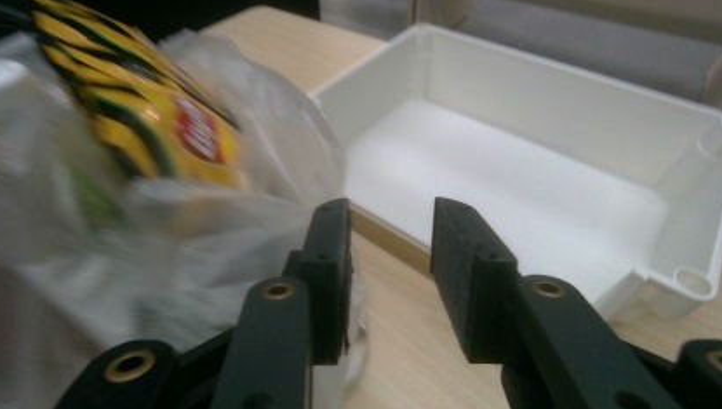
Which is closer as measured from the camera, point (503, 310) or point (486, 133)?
point (503, 310)

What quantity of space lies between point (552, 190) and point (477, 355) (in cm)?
31.5

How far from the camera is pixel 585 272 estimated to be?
294 mm

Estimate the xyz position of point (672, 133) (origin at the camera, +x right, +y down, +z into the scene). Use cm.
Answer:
(25.9, -5.9, 31.4)

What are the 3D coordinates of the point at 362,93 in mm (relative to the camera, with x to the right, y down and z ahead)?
(2, -109, 369)

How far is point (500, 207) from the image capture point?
338 millimetres

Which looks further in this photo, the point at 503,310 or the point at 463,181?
the point at 463,181

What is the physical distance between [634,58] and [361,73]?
201.6 centimetres

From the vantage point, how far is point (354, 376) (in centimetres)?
24.3

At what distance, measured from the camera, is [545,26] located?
2011 millimetres

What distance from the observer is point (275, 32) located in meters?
0.582

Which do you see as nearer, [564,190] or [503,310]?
[503,310]

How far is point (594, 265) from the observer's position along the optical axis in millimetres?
298

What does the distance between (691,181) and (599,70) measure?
68.40 inches

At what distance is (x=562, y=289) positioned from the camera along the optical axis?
0.223 ft

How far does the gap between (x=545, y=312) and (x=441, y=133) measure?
36.3 cm

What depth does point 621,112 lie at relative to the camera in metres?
0.329
